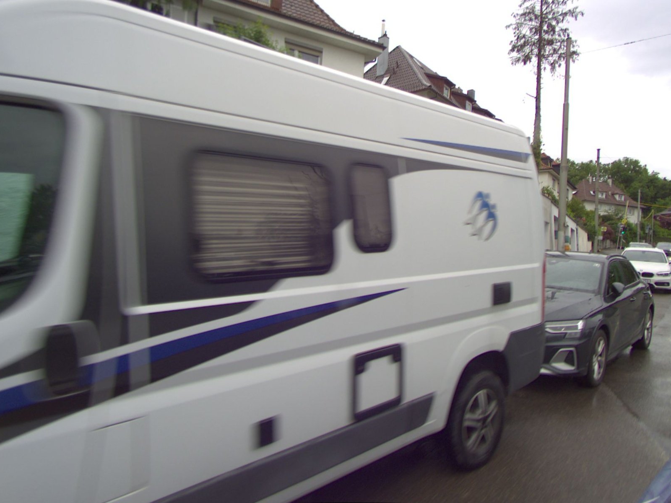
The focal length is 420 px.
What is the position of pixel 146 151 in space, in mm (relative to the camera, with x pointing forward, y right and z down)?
(1530, -681, -348)

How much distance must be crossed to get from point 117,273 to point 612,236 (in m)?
59.4

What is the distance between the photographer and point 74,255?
140 cm

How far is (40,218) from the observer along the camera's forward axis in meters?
1.35

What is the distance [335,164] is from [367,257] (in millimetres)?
461

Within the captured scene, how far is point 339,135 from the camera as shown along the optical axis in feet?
6.43

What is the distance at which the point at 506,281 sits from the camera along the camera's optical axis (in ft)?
9.82

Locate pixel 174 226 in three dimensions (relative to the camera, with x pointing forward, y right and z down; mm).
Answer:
(1573, -598, -91)

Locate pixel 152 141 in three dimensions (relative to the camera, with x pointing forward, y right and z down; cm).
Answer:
(157, -68, -39)

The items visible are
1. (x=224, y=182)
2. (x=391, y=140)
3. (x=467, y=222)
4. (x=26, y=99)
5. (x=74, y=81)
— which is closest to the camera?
(x=26, y=99)

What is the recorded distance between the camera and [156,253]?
1540 mm

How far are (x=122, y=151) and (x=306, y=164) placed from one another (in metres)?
0.75

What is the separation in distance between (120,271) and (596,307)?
191 inches

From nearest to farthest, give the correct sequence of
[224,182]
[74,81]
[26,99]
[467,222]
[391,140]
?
[26,99], [74,81], [224,182], [391,140], [467,222]

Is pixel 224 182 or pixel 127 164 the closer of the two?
pixel 127 164

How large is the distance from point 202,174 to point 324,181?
22.7 inches

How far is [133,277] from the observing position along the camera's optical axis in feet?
4.71

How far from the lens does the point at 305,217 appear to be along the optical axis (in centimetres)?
201

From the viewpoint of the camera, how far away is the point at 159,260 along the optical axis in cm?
155

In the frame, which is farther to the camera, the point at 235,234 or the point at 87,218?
the point at 235,234

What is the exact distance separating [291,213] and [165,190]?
71 cm

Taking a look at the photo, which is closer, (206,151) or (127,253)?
(127,253)

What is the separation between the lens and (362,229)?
2089 millimetres
